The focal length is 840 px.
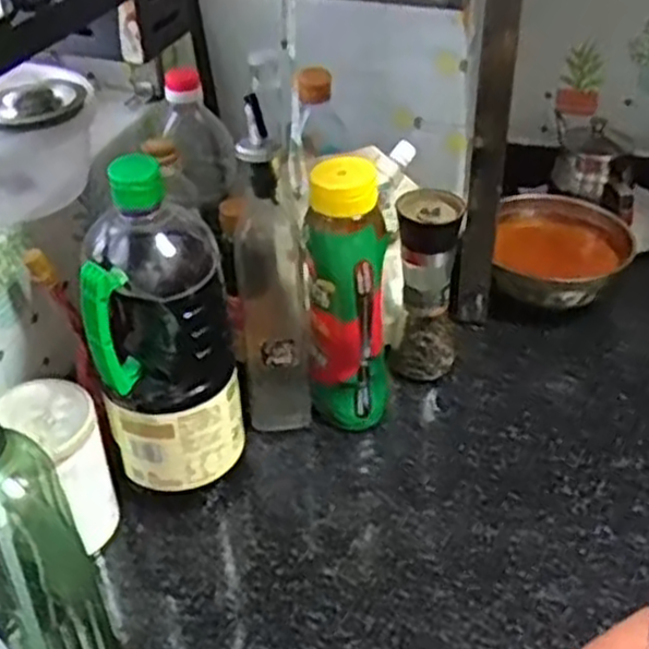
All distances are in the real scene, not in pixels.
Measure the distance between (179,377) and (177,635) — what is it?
0.184 m

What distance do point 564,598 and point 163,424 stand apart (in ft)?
1.067

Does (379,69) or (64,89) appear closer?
(64,89)

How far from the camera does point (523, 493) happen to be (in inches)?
27.75

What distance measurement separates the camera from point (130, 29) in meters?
0.407

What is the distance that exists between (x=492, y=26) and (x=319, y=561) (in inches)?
18.87

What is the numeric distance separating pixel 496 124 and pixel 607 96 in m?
0.357

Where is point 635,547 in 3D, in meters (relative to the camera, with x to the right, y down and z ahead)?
(0.244, 0.174, 0.660)

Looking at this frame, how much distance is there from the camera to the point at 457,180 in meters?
0.887

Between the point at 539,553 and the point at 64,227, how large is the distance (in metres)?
0.466

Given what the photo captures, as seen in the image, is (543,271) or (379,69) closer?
(379,69)

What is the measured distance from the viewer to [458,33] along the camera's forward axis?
0.774 metres

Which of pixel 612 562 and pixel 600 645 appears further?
pixel 612 562

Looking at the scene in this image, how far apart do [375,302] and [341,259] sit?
0.184 ft

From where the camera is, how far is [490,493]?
0.708 meters

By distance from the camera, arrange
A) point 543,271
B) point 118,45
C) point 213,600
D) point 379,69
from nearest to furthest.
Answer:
point 118,45, point 213,600, point 379,69, point 543,271

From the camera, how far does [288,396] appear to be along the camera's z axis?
0.786 metres

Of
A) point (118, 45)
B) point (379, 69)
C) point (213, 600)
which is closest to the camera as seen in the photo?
point (118, 45)

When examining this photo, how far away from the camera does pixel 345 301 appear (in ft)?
2.229

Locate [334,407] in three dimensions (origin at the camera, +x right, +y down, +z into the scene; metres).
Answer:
(0.009, 0.075, 0.767)

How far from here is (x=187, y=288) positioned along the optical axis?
612mm

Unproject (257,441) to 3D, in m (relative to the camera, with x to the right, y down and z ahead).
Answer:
(-0.059, 0.104, 0.758)

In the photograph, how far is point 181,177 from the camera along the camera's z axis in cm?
76.6
